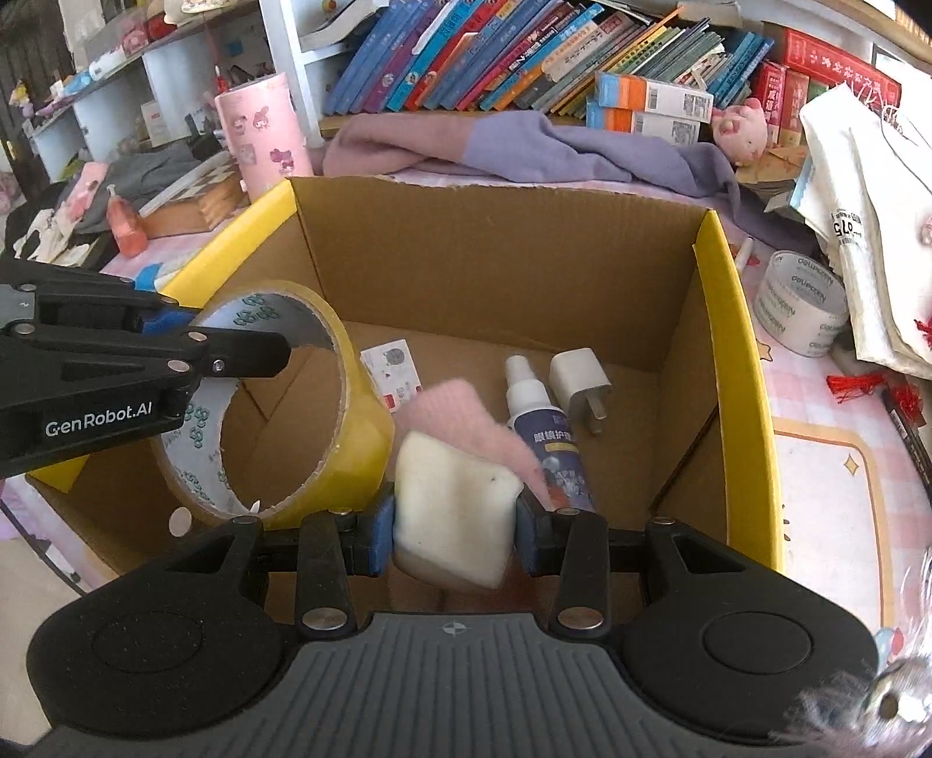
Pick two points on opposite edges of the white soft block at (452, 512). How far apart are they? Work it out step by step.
Actual size ≈ 4.0 cm
Edge pixels: (440, 587), (463, 452)
Size in the image = √((463 - 440)² + (587 - 452)²) = 137 px
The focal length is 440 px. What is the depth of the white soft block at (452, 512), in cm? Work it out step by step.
Depth = focal length × actual size / size in the image = 440 × 4.0 / 137 = 12.8 cm
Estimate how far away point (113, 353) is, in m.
0.087
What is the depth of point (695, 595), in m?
0.057
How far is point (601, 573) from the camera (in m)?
0.067
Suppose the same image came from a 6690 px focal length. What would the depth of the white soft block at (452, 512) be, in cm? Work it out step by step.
Depth = focal length × actual size / size in the image = 6690 × 4.0 / 137 = 195.3 cm
